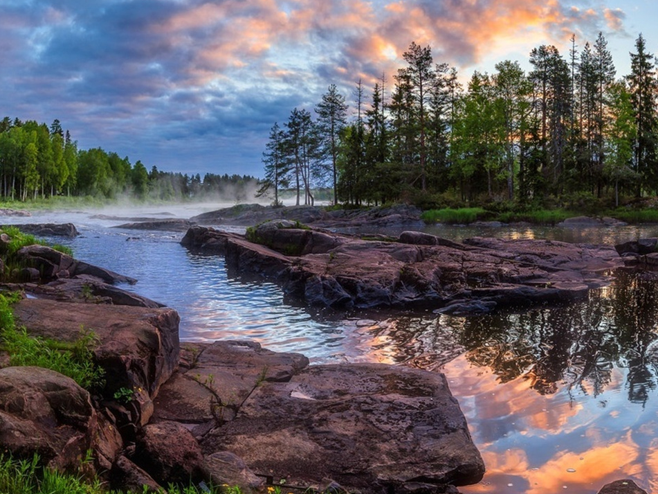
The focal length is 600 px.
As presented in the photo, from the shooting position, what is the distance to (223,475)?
6837 millimetres

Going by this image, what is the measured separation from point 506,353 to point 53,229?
134 feet

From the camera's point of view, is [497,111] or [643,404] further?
[497,111]

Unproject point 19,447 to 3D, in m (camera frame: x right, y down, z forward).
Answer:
(-2.41, 1.59, 5.70)

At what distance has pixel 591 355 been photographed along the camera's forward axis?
465 inches

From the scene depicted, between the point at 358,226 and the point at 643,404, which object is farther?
the point at 358,226

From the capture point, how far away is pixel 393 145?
249ft

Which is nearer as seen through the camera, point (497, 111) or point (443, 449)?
point (443, 449)

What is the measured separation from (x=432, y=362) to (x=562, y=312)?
595cm

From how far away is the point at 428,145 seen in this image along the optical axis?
71.0 meters

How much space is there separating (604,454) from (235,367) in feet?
20.7

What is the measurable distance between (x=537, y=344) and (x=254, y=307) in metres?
8.50

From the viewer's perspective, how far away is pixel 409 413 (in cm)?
877

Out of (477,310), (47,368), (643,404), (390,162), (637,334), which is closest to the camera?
(47,368)

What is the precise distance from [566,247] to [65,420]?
24.5m

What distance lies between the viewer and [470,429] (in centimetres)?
873

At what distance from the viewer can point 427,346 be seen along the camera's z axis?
13.5 m

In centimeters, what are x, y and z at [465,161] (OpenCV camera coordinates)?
(1558, -972, 6647)

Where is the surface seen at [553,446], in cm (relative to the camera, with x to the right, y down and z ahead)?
(303, 268, 782)

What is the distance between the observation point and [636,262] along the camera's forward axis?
24719mm

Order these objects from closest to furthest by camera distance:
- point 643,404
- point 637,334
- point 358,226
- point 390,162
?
point 643,404 < point 637,334 < point 358,226 < point 390,162

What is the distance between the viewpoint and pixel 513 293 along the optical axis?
18.1 m

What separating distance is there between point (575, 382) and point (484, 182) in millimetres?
62615
